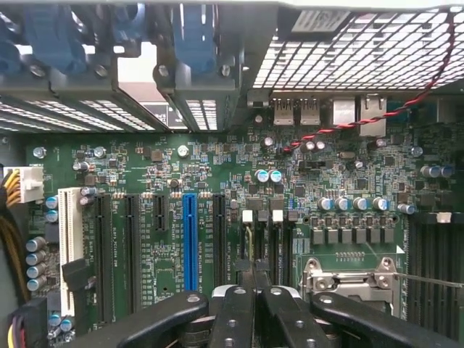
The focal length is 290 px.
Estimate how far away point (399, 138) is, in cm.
21.1
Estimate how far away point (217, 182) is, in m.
0.208
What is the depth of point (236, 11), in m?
0.088
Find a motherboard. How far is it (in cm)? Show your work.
Position in the image: (162, 212)
Edges: (30, 235), (451, 194)
Span in pixels = sqrt((451 - 30)^2 + (235 - 194)^2) = 423 px
True span ≈ 31.3 cm
Distance = focal length * true span / span in pixels = 290 * 31.3 / 423 = 21.5 cm
